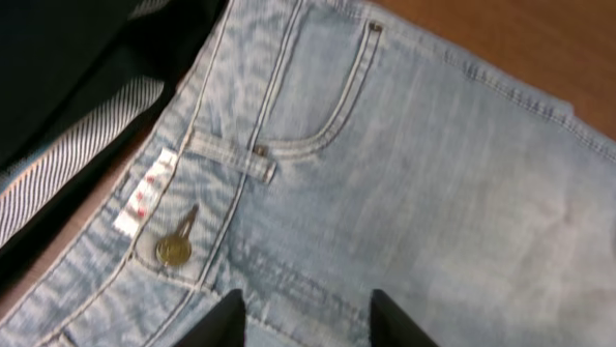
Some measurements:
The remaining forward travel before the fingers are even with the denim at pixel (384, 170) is 14 cm.
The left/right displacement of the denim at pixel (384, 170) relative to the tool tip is 5 cm to the right.
